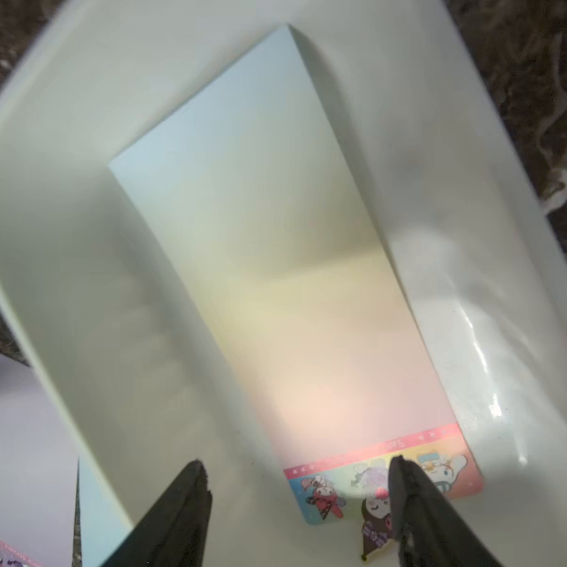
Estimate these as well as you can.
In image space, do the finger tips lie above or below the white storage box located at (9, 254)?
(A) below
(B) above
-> (A)
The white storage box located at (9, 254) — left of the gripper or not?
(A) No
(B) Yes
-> (B)
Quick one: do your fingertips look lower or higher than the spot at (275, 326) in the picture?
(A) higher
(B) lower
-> (B)
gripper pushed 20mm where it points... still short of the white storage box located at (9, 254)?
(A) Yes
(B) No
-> (A)
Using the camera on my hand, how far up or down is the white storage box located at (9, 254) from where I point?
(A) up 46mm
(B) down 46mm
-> (A)
